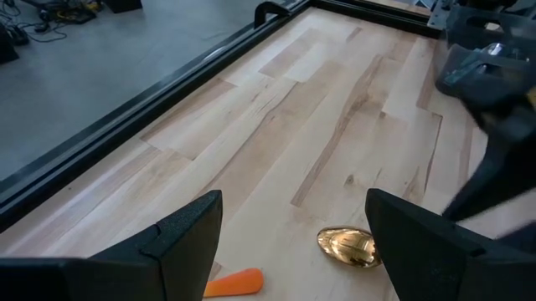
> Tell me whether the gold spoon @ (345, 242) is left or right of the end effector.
Right
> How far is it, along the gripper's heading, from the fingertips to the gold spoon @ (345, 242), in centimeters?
12.9 cm
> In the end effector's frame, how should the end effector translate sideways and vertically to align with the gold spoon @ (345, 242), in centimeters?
6.5 cm to the right / 12.1 cm down
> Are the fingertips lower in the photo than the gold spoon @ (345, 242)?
No
